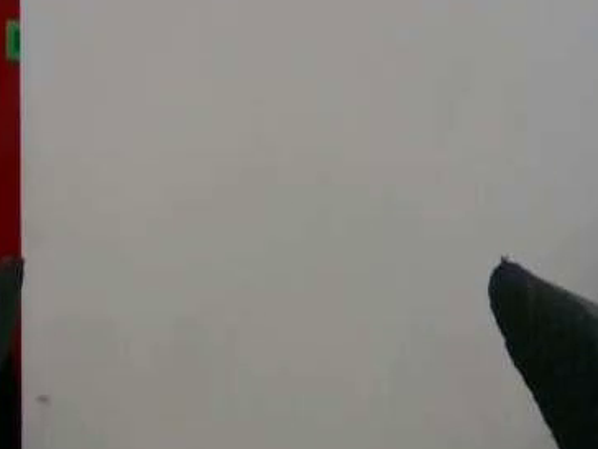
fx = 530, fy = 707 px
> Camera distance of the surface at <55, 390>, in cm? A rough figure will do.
60
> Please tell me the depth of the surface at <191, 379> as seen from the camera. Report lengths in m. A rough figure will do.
0.57
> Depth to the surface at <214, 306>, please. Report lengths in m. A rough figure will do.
0.55
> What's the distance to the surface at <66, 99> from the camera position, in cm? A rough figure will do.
55
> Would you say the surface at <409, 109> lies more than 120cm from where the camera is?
No.
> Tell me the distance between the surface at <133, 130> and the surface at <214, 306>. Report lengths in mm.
161
